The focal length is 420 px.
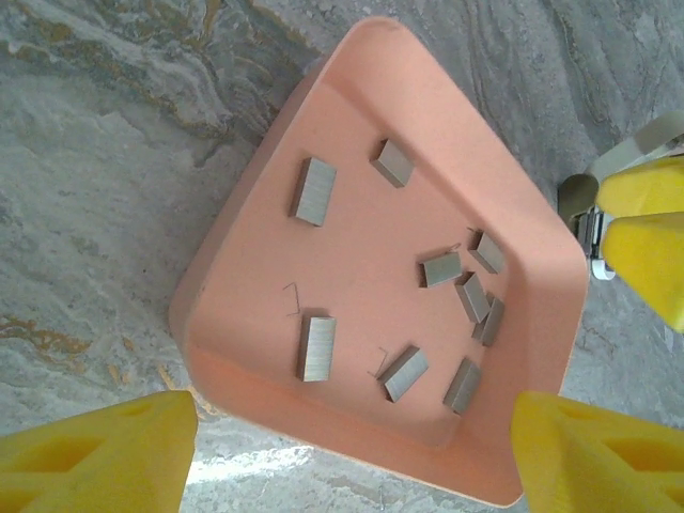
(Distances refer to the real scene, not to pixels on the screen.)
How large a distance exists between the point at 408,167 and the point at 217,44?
93 millimetres

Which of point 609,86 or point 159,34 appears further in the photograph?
point 609,86

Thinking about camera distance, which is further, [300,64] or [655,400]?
[655,400]

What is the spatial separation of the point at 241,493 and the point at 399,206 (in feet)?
0.440

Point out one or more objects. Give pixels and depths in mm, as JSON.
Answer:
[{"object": "pink tray", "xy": [353, 63], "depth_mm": 154}]

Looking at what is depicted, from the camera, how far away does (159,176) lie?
0.136 metres

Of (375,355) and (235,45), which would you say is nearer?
(235,45)

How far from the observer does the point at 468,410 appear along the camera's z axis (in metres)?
0.225

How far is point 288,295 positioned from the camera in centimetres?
16.2

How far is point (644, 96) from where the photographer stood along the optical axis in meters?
0.367

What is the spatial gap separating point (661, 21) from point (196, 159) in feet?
1.490

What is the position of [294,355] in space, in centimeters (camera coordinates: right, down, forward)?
(-2.1, 3.8, 16.4)

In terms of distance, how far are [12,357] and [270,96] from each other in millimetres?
117

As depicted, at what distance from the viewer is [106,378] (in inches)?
5.05

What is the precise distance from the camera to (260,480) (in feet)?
0.525

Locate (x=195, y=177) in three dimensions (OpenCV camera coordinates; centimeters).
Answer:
(-5.2, -2.7, 14.2)

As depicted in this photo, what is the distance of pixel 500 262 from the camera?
0.773 feet

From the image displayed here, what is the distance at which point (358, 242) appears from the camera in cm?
18.1
